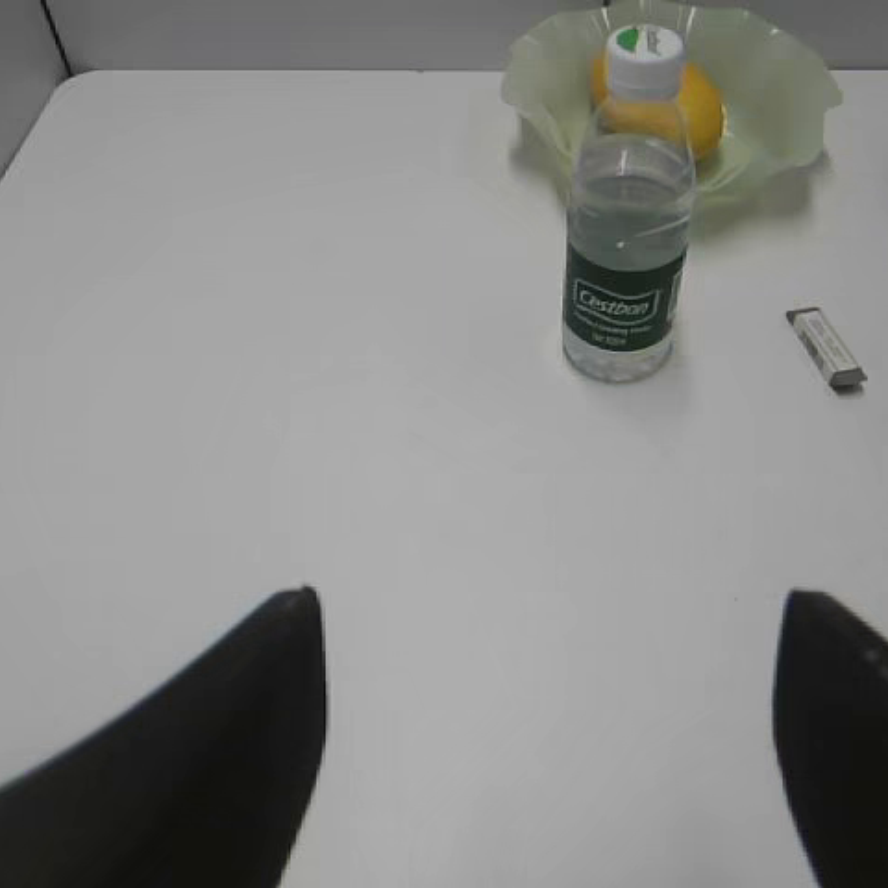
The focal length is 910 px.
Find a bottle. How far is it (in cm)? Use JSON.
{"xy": [631, 195], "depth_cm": 39.8}
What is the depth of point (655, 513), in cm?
42.2
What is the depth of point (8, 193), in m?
0.576
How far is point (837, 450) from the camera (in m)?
0.449
